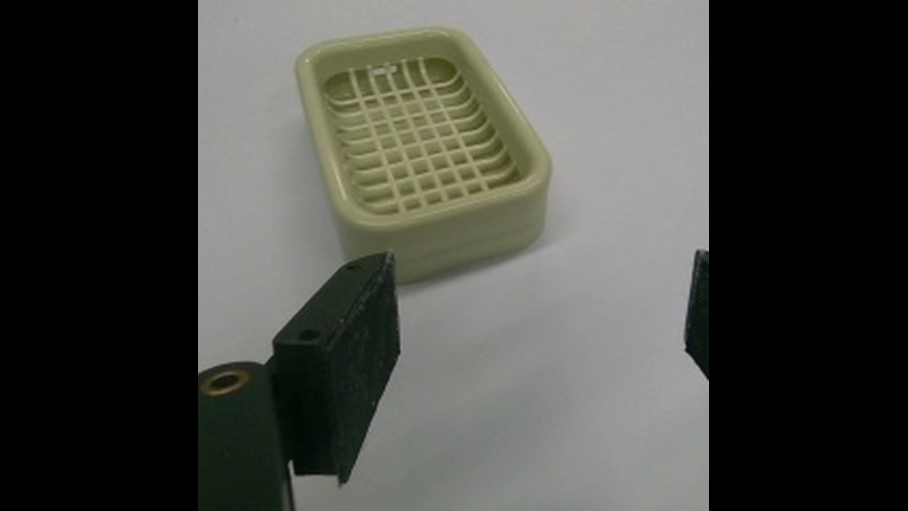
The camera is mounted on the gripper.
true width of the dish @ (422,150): 83 mm
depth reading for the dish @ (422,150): 201 mm
